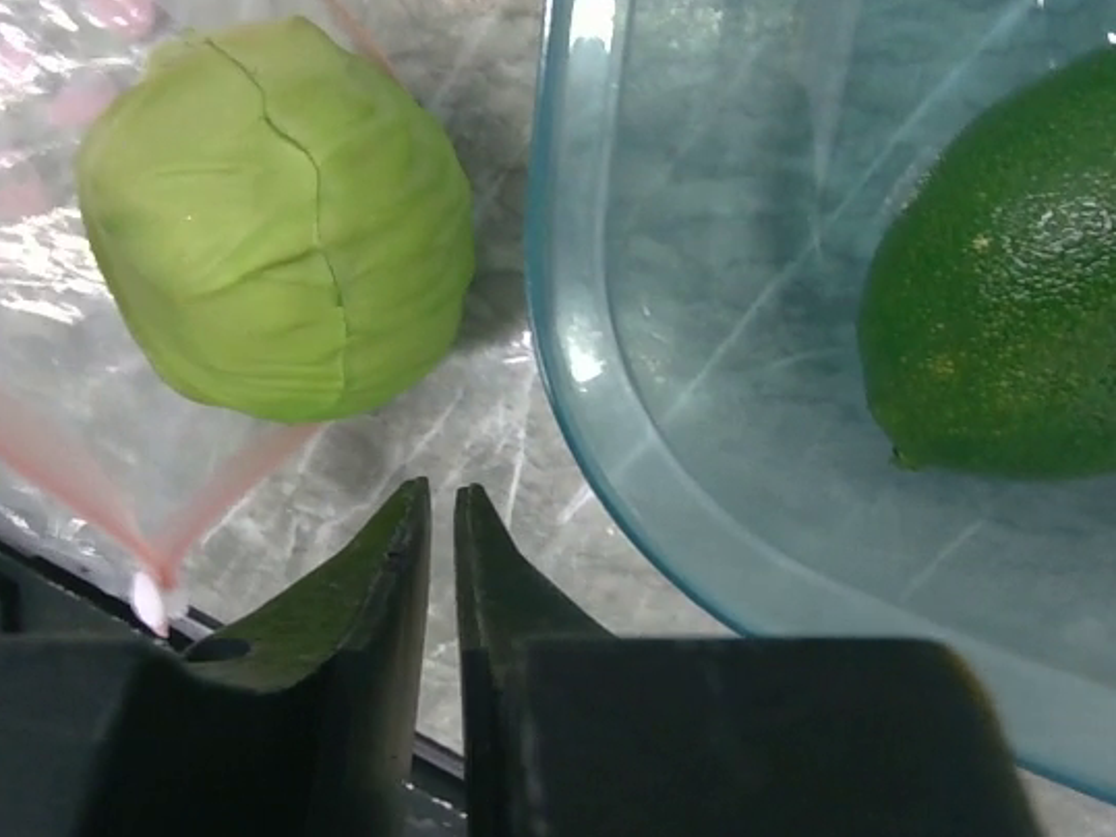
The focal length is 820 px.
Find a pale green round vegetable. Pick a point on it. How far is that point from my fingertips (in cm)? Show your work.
Where the fingertips would meet: at (439, 503), depth ≈ 14.9 cm
Pale green round vegetable: at (276, 199), depth ≈ 16.7 cm
Forward = object depth - fingertip depth = 16.7 - 14.9 = 1.8 cm
Right of the fingertips ≈ -3.4 cm
Down from the fingertips ≈ -6.0 cm
Total distance = √(forward² + right² + down²) = √(1.8² + (-3.4)² + (-6.0)²) = 7.1 cm
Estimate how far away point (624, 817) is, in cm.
3.0
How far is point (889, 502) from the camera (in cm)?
20.7
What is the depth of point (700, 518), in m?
0.15
